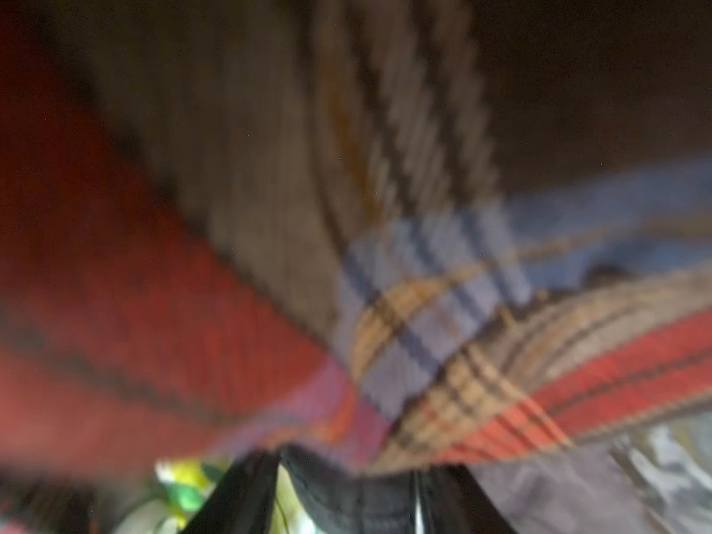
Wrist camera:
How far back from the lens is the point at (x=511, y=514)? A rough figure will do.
The point at (x=511, y=514) sits 9 centimetres from the camera.
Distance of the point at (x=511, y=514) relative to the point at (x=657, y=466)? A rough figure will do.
As the crow flies, the point at (x=657, y=466) to the point at (x=511, y=514) is 4 centimetres.
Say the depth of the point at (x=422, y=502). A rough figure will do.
The distance from the camera to the point at (x=422, y=502) comes out to 8 centimetres.
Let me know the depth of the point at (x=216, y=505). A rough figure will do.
The distance between the lens and the point at (x=216, y=505) is 6 centimetres.
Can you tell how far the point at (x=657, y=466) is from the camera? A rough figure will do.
In camera coordinates, the point at (x=657, y=466) has a depth of 7 centimetres.
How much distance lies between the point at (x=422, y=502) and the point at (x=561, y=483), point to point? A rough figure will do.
The real-world distance between the point at (x=422, y=502) and the point at (x=561, y=483) is approximately 3 centimetres.
